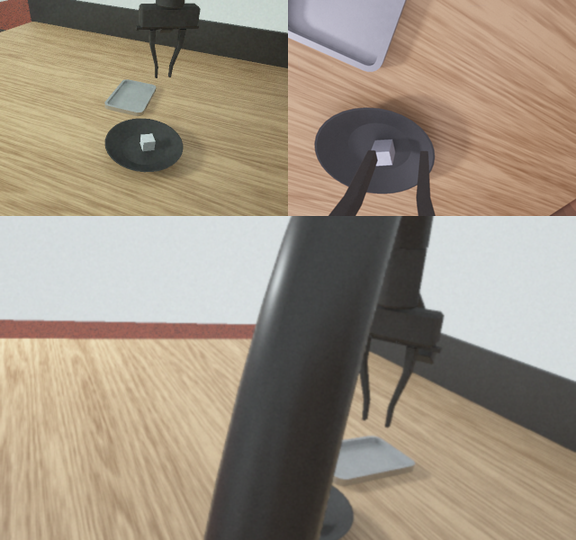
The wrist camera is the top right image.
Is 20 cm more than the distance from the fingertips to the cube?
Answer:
yep
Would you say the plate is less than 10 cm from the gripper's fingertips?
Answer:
nope
